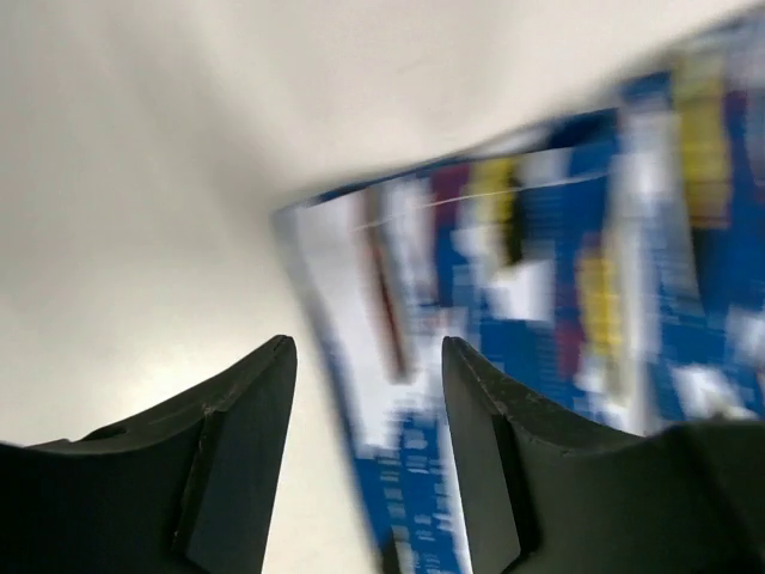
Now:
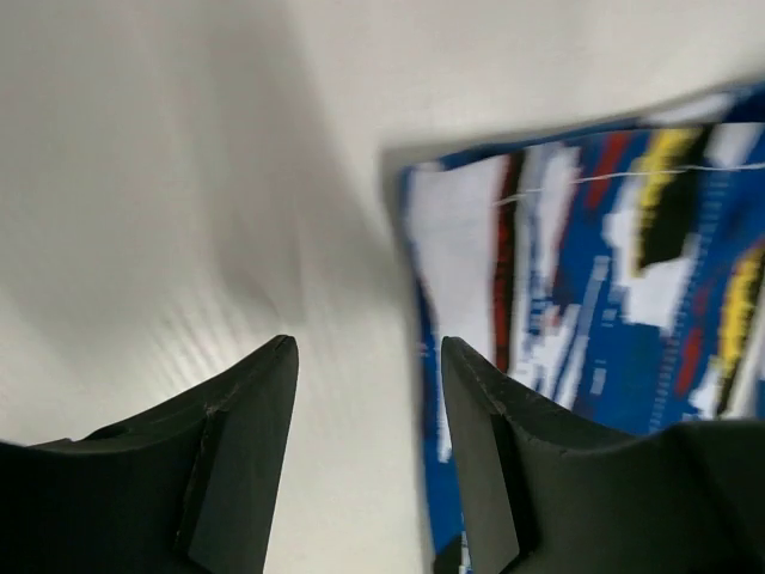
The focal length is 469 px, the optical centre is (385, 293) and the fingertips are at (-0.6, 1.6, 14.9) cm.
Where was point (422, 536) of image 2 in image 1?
[363, 534]
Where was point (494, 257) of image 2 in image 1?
[373, 271]
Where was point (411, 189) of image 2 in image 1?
[294, 220]
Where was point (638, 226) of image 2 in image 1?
[496, 237]
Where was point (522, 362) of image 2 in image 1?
[414, 362]
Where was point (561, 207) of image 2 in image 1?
[426, 226]
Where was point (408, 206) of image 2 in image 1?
[292, 235]
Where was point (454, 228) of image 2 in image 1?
[333, 249]
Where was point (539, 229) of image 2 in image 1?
[410, 245]
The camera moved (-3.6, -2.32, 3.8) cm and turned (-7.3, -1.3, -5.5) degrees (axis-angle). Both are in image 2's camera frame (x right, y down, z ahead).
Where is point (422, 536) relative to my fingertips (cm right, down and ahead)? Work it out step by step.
In image 1: (363, 534)
Lens distortion: small
Without the rotation = (363, 534) rotated by (7.3, 1.3, 5.5) degrees = (356, 460)
Shift in y = 460 - 536 = -76 px
Pixels from centre = 460 - 293 = 167 px
Depth = (focal length * move down - pixels from centre * move ahead) / shift = (469 * (-2.32) - 167 * 3.8) / (-76) = (-1088.08 - 634.6) / (-76) = -1722.68 / (-76) = 22.7 cm
Right of the camera = (x - centre x) * depth / focal length = (422 - 385) * 22.7 / 469 = 1.8 cm
Down from the camera = (y - centre y) * depth / focal length = (536 - 293) * 22.7 / 469 = 11.8 cm
From the fingertips = (right, down, depth) - fingertips = (1.8, 11.8, 22.7) - (-0.6, 1.6, 14.9) = (2.4, 10.2, 7.8) cm
Between the fingers? no
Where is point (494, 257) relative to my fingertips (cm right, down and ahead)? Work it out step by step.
In image 1: (373, 271)
Lens distortion: small
Without the rotation = (373, 271) rotated by (7.3, 1.3, 5.5) degrees = (389, 210)
Shift in x = 389 - 494 = -105 px
Pixels from centre = 389 - 385 = 4 px
Depth = (focal length * move right - pixels from centre * move ahead) / shift = (469 * (-3.6) - 4 * 3.8) / (-105) = (-1688.4 - 15.2) / (-105) = -1703.6 / (-105) = 16.2 cm
Right of the camera = (x - centre x) * depth / focal length = (494 - 385) * 16.2 / 469 = 3.8 cm
Down from the camera = (y - centre y) * depth / focal length = (257 - 293) * 16.2 / 469 = -1.2 cm
From the fingertips = (right, down, depth) - fingertips = (3.8, -1.2, 16.2) - (-0.6, 1.6, 14.9) = (4.4, -2.8, 1.3) cm
Between the fingers? no
